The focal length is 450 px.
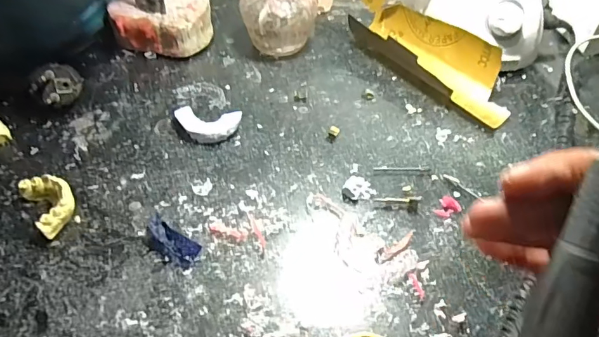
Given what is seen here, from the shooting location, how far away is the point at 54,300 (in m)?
0.29

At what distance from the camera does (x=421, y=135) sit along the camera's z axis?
39.4 cm

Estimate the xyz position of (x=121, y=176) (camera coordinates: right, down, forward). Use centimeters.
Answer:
(-13.7, 0.6, 35.3)

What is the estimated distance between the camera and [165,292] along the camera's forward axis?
11.49 inches

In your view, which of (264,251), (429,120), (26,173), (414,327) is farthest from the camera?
(429,120)

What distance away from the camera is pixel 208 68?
0.45m

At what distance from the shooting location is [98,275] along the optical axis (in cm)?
29.8

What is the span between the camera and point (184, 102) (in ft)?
1.35

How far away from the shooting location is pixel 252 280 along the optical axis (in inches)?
11.76

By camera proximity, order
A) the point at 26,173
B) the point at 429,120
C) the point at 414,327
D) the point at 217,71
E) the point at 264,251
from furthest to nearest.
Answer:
the point at 217,71 > the point at 429,120 > the point at 26,173 > the point at 264,251 > the point at 414,327

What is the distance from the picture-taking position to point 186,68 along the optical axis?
45.0 cm

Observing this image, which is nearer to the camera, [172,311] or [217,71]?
[172,311]

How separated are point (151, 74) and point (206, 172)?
0.14 m

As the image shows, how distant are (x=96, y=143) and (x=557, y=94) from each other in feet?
1.40

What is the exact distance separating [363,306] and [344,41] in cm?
29.8

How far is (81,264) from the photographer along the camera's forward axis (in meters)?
0.30

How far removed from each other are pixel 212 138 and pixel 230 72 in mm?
101

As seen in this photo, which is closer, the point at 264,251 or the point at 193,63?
the point at 264,251

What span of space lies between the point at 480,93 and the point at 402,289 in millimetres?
218

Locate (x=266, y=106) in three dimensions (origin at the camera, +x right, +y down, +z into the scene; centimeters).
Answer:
(-3.0, -5.6, 41.3)

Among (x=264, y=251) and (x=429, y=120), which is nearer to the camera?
(x=264, y=251)

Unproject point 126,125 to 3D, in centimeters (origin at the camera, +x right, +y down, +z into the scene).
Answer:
(-14.7, -3.6, 39.0)

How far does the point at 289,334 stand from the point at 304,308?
0.061ft
